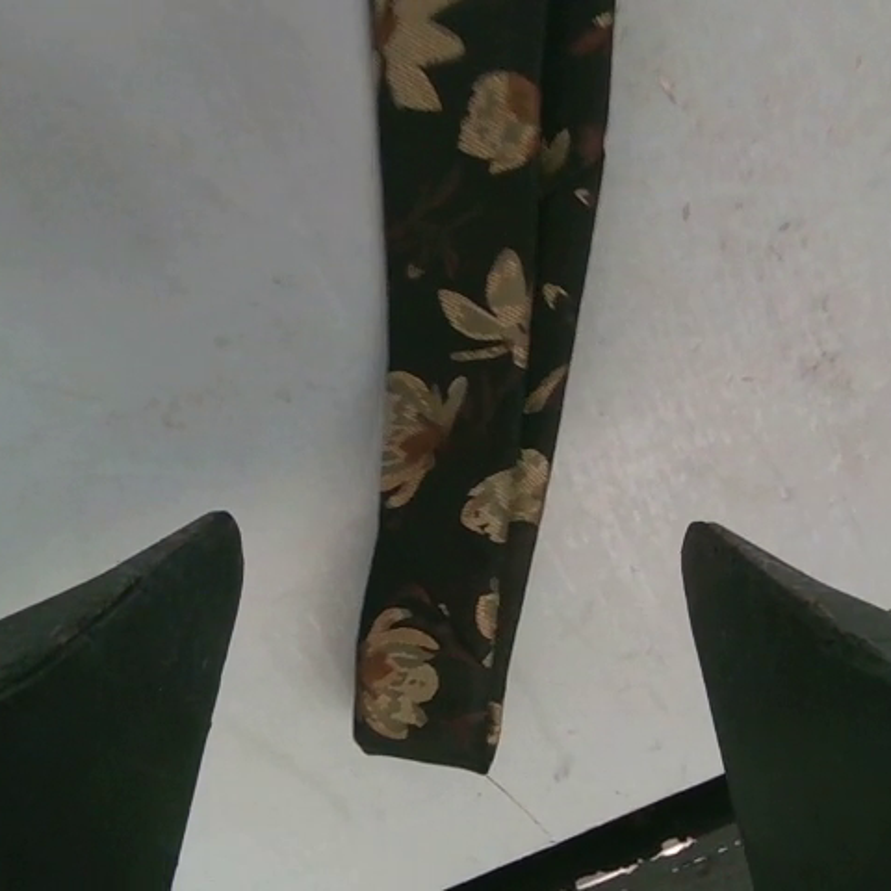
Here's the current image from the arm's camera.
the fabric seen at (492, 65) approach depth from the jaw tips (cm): 9.8
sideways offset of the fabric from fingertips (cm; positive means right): 0.8
